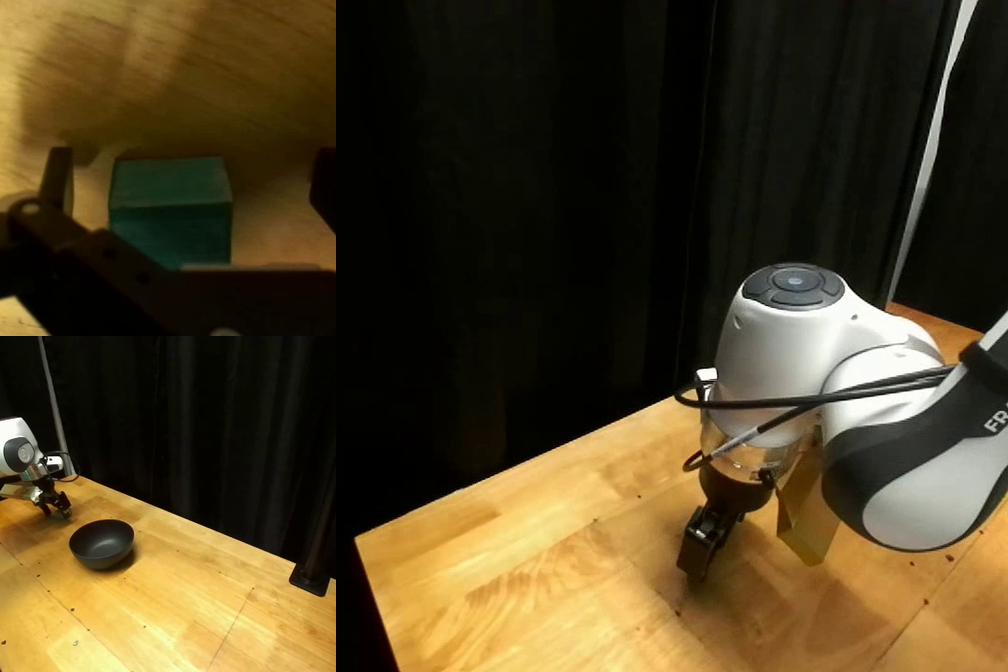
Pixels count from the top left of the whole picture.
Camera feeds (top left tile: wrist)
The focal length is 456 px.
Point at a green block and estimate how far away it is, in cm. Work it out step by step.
Location: (171, 210)
Endpoints: (108, 214), (232, 211)
Span in the image = √((232 - 108)² + (214 - 211)²) = 124 px
True span ≈ 3.9 cm
Depth = focal length × true span / span in the image = 456 × 3.9 / 124 = 14.3 cm
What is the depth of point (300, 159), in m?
0.164
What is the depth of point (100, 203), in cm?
18.1
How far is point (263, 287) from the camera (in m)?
0.090
